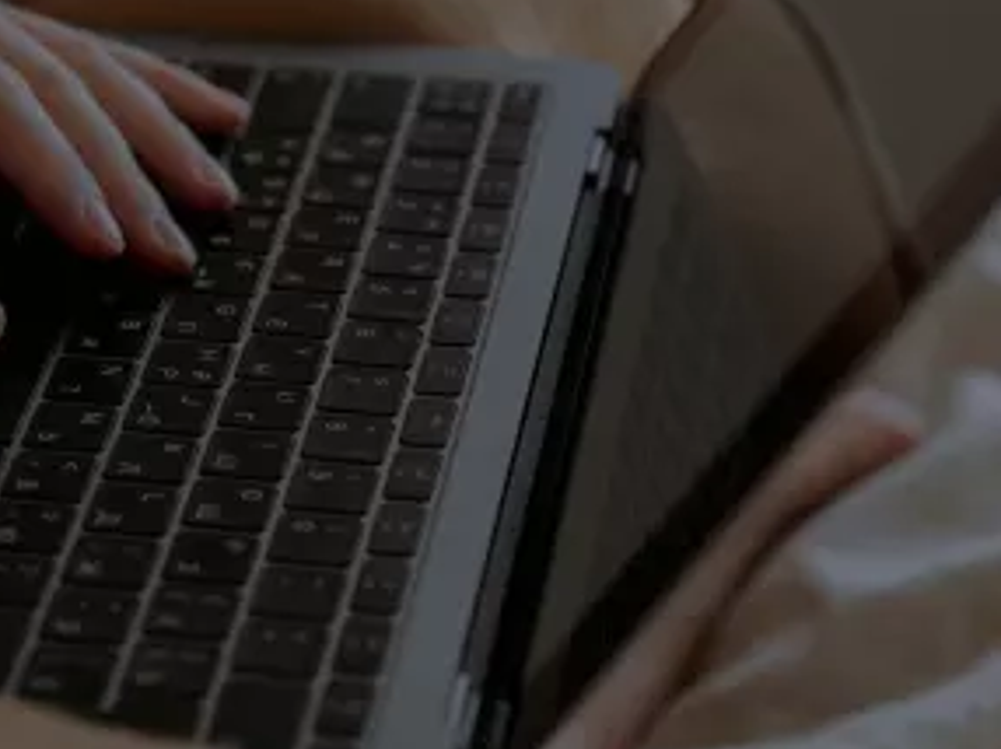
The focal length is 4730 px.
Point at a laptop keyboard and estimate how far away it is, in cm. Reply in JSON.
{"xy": [218, 435], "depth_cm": 115.7}
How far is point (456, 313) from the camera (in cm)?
120.5
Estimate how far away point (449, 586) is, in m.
1.098
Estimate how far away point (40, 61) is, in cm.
125.2
